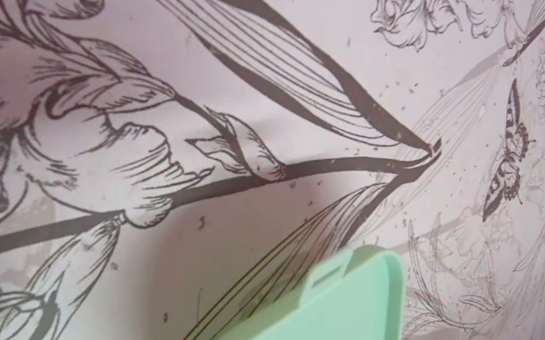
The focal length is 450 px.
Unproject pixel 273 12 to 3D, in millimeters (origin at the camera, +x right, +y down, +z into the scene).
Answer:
(-1, -54, 165)

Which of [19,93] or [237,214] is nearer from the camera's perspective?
[19,93]

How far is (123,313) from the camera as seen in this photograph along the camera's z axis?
0.449 ft

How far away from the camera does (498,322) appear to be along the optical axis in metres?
0.351

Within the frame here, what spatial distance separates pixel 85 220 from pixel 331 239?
11.1cm

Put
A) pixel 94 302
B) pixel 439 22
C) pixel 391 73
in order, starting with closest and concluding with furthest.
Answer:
1. pixel 94 302
2. pixel 391 73
3. pixel 439 22

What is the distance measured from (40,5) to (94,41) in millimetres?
15

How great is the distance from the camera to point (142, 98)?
0.436ft

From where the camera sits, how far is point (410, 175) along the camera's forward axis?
0.242 m

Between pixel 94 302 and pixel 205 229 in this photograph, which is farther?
pixel 205 229

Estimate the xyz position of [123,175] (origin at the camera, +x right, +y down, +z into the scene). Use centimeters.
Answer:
(-4.5, 0.1, 13.2)

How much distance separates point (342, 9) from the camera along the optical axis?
0.191 meters

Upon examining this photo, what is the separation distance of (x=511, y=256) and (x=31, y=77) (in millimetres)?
347

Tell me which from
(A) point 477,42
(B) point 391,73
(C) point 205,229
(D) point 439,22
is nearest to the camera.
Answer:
(C) point 205,229

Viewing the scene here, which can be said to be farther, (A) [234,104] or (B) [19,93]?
(A) [234,104]

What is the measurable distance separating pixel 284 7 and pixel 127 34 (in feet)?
0.212

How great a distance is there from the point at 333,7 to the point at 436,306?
0.180 metres

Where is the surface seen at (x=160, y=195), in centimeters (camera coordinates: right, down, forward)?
(-3.6, 0.7, 14.1)

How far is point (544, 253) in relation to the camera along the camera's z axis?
1.333 feet

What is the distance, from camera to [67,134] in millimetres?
119

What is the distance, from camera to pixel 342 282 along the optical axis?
0.588ft

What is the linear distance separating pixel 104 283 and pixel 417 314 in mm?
192

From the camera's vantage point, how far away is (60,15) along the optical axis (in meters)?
0.114
